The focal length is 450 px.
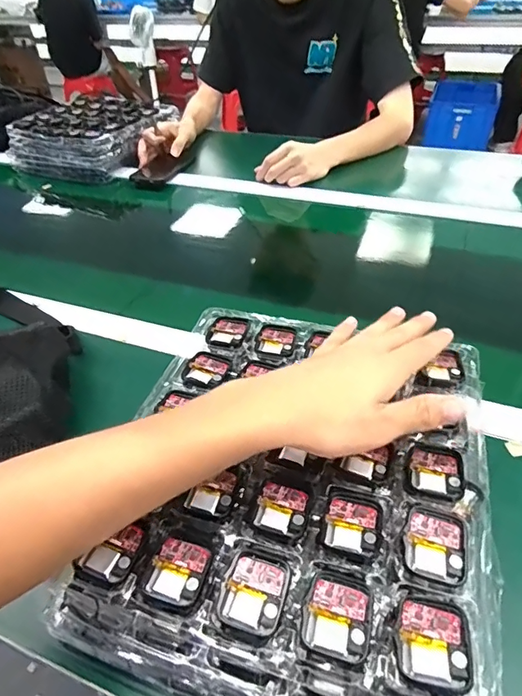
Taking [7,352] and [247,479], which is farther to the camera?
[7,352]

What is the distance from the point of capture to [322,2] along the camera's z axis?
0.995m

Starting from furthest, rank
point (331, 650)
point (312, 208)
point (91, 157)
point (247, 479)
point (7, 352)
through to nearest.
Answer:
point (312, 208)
point (91, 157)
point (7, 352)
point (247, 479)
point (331, 650)

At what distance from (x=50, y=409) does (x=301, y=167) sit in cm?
61.7

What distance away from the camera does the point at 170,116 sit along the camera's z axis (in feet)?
3.306

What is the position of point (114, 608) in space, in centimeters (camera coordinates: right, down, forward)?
(-9.1, 16.2, 28.0)

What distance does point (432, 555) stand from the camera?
0.276 meters

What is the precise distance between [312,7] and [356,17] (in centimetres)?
10.9

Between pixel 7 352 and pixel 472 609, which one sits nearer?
pixel 472 609

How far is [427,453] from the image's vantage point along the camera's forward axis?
333 millimetres

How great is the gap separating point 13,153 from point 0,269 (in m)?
0.462

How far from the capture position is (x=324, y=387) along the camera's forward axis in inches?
11.42

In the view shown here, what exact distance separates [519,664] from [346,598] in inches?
5.81

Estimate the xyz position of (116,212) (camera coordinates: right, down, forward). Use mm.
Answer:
(-299, -282, 937)

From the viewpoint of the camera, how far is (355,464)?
1.060 feet

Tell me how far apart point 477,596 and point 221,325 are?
0.989ft

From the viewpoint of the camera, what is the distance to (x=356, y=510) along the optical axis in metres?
0.302

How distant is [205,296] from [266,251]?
2.329 feet

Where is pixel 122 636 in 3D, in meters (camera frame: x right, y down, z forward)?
(-0.086, 0.179, 0.280)

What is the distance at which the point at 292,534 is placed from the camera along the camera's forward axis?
0.291 meters

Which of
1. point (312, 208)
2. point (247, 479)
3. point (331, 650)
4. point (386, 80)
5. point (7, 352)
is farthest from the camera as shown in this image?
point (312, 208)

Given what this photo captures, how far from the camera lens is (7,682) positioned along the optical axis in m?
0.868

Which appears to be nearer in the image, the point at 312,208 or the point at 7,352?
the point at 7,352
